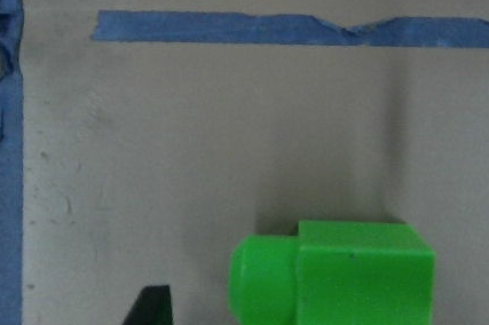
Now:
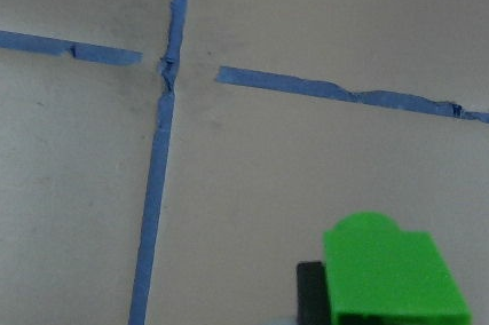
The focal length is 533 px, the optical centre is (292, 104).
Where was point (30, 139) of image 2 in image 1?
out of view
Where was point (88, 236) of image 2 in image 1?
out of view
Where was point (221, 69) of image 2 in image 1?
[101, 16]
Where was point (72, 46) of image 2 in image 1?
out of view
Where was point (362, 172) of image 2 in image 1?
[388, 175]
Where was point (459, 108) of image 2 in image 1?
out of view
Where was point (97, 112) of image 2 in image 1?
out of view
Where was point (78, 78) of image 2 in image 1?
out of view
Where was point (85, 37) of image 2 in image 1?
out of view
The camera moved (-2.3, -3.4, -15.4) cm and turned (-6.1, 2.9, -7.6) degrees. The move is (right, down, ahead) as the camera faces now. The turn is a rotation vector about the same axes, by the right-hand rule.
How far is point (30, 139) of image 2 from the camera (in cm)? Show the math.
Same point in image 1: out of view, so can't triangulate
Depth by eye ≈ 32.1 cm
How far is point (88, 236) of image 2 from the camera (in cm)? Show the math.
Same point in image 1: out of view, so can't triangulate
Depth by eye ≈ 33.1 cm
